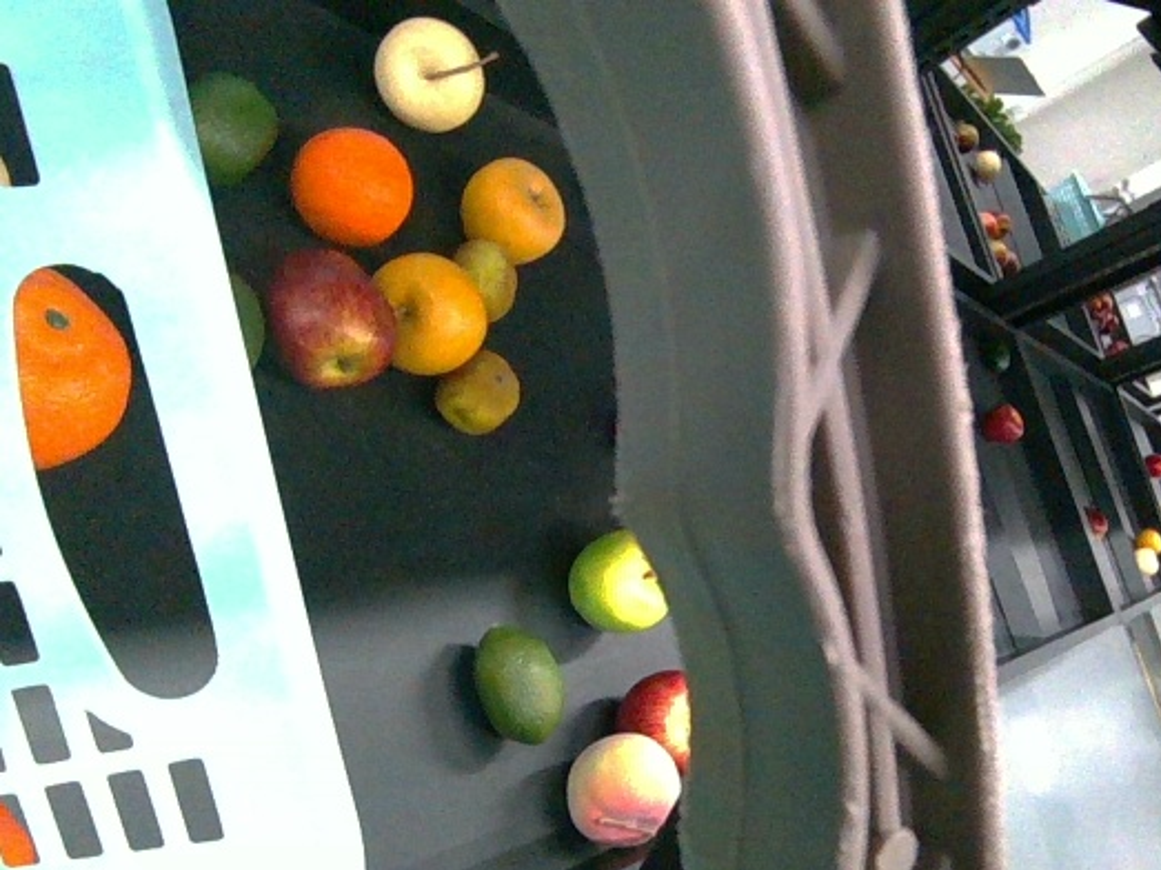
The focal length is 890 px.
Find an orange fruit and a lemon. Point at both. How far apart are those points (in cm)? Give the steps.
Orange fruit: at (351, 183), depth: about 57.5 cm
Lemon: at (476, 398), depth: about 62.0 cm
Difference in the image plane: about 15.2 cm
Depth difference = 62.0 - 57.5 = 4.5 cm
Total distance = sqrt(difference in the image plane^2 + depth difference^2) = sqrt(15.2^2 + 4.5^2) = 15.9 cm
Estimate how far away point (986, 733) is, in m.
0.064
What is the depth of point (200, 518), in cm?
19.7
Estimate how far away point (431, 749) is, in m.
0.545
